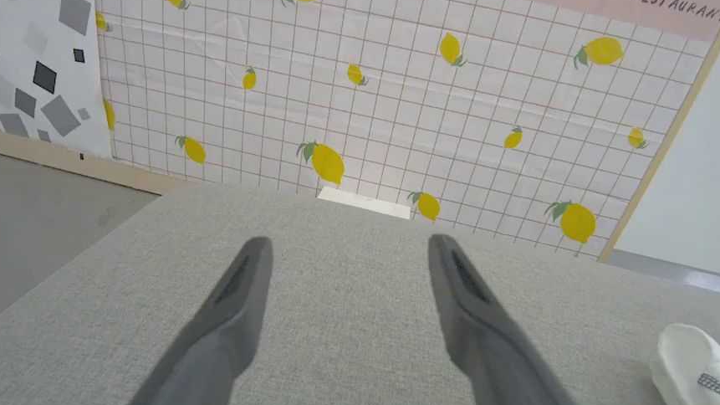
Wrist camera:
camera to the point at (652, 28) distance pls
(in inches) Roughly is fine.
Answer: 31 in.
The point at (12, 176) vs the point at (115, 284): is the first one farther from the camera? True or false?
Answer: true
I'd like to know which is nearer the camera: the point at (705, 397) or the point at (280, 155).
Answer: Looks like the point at (705, 397).
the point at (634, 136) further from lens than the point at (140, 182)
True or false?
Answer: false
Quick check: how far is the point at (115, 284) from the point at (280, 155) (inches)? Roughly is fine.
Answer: Estimated: 29 in.
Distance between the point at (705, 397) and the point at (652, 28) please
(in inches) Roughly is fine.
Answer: Roughly 31 in.
